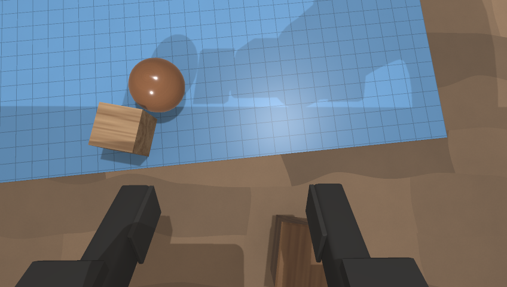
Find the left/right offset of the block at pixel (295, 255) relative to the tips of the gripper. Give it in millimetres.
right by 36 mm
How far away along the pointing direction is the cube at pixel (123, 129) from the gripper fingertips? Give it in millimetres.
approximately 66 mm
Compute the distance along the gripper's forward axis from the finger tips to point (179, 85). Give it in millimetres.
approximately 91 mm
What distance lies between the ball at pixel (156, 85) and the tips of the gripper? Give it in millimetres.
approximately 100 mm
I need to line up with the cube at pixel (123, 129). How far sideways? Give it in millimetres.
left by 79 mm
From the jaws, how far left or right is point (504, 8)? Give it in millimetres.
right by 231 mm
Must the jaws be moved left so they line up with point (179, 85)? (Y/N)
Y
